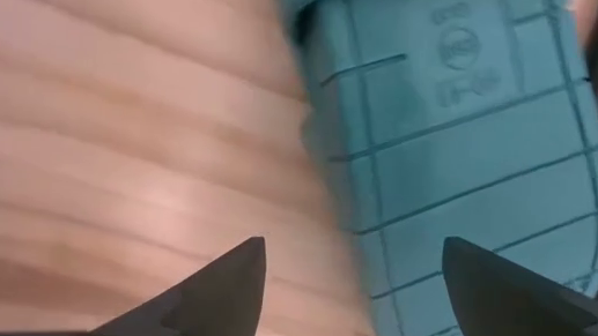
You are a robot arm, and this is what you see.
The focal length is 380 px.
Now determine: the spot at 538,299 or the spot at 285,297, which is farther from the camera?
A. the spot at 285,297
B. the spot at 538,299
A
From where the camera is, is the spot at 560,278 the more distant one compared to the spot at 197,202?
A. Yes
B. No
B
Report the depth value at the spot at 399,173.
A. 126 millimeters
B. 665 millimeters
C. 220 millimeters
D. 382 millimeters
A
